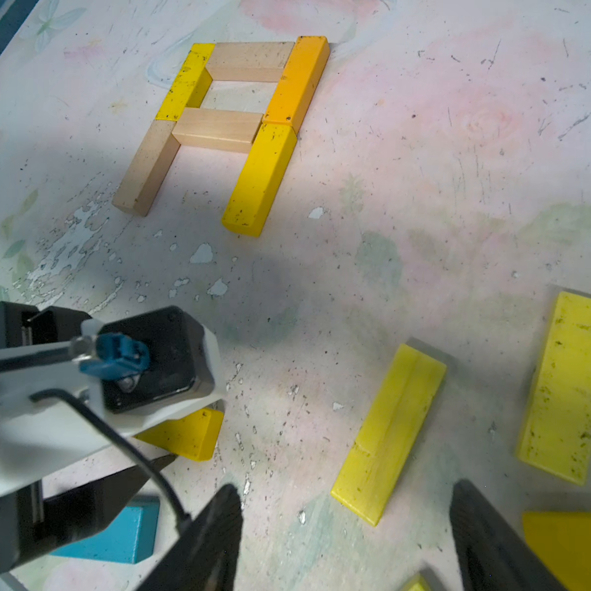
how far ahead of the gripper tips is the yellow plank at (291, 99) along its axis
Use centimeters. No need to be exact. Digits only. 27
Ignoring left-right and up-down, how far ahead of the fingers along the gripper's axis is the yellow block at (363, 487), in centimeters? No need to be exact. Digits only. 6
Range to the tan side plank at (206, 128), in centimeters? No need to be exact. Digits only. 30
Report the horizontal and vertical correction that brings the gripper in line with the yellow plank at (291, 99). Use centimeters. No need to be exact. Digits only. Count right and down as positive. (-4, -11)
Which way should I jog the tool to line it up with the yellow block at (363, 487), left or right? right
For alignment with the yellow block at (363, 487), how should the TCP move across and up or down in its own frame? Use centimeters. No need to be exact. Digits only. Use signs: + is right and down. (1, 8)
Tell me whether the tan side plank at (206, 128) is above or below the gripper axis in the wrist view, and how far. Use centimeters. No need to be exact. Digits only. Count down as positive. -9
